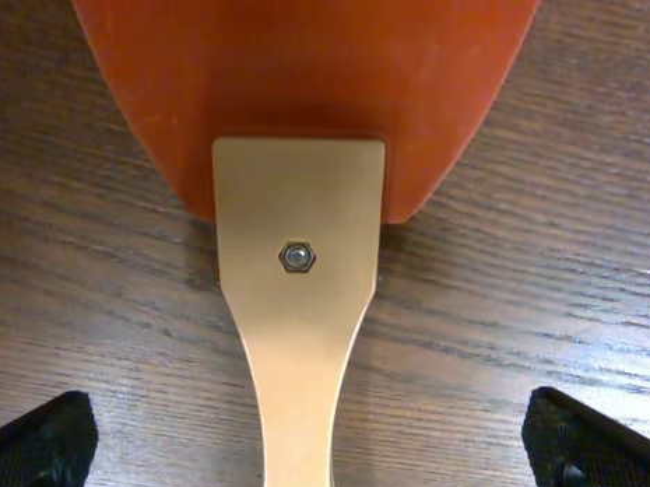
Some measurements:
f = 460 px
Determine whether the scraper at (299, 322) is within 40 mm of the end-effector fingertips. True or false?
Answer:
True
